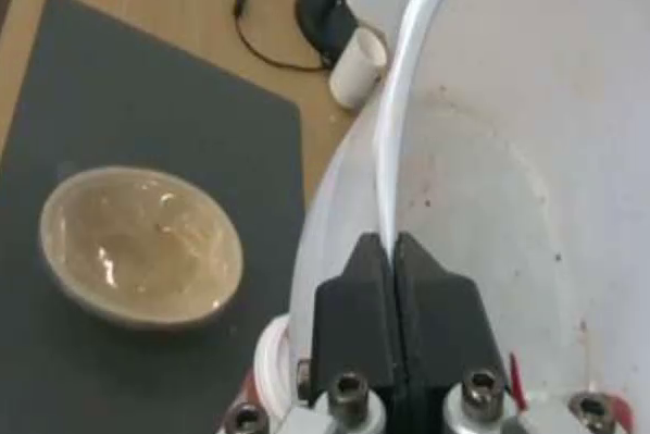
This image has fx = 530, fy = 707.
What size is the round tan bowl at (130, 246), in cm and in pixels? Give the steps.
Physical span ≈ 21.3 cm
Edge pixels: (40, 235), (243, 261)
Span in pixels = sqrt((243 - 40)^2 + (261 - 235)^2) = 205 px
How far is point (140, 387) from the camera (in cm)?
57.4
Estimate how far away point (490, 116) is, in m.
0.24
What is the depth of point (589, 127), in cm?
24.7
